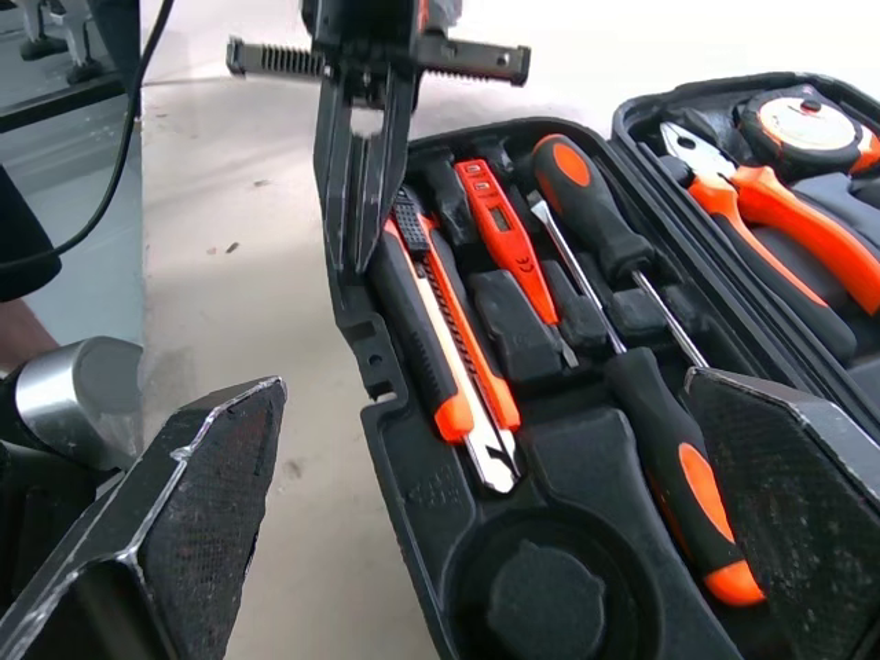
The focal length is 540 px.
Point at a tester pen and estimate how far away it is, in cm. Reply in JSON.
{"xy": [497, 233], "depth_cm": 23.4}
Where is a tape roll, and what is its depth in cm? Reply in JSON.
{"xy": [809, 127], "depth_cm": 25.5}
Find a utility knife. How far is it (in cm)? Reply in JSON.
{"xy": [447, 359], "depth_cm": 19.3}
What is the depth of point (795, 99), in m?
0.27
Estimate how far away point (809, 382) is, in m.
0.18
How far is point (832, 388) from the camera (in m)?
0.18
